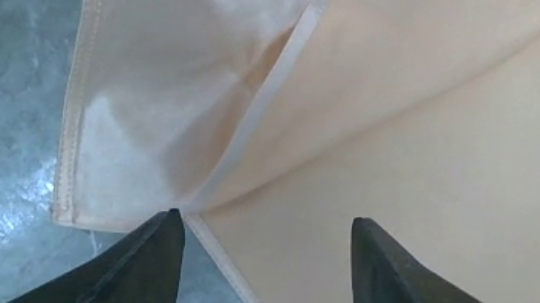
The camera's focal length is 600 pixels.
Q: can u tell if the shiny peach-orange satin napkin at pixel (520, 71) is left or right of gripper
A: right
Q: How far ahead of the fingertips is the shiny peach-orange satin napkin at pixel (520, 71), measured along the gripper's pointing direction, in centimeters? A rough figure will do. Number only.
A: 17
